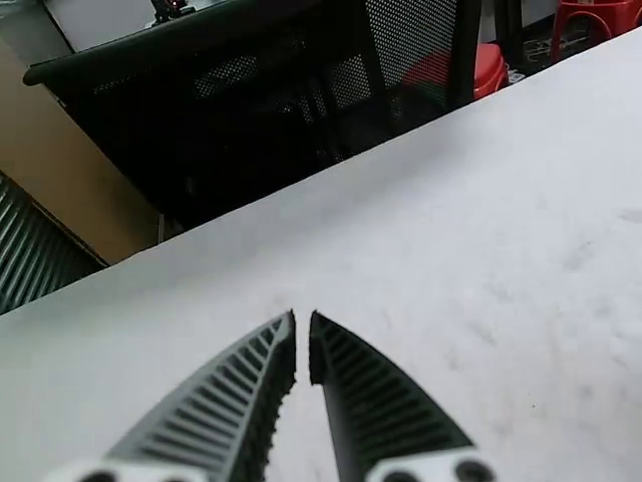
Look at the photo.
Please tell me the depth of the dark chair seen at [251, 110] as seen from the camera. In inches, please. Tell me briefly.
Depth: 19.8 inches.

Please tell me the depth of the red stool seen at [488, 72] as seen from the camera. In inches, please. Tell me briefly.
Depth: 53.6 inches.

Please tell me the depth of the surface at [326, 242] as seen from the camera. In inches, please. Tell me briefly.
Depth: 15.9 inches.

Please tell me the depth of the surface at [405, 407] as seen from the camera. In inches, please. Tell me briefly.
Depth: 3.7 inches.

